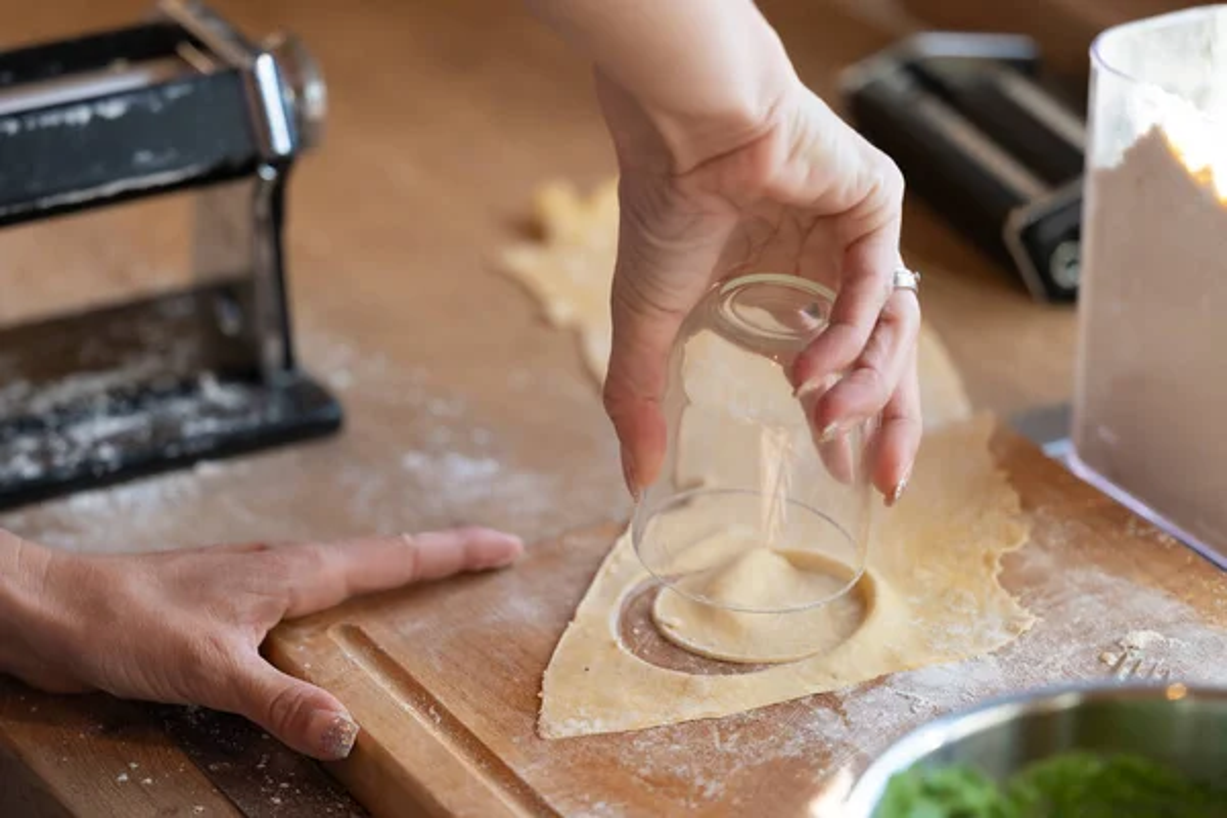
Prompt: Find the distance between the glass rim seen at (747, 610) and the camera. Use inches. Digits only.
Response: 33.6

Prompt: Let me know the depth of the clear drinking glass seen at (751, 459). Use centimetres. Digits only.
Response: 87.3

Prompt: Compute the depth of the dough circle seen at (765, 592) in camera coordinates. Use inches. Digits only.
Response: 33.8

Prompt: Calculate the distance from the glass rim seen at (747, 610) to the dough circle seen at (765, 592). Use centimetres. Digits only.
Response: 1.0

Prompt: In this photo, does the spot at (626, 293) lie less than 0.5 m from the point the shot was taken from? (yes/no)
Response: No

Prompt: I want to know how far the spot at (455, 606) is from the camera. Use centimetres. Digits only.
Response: 87.4

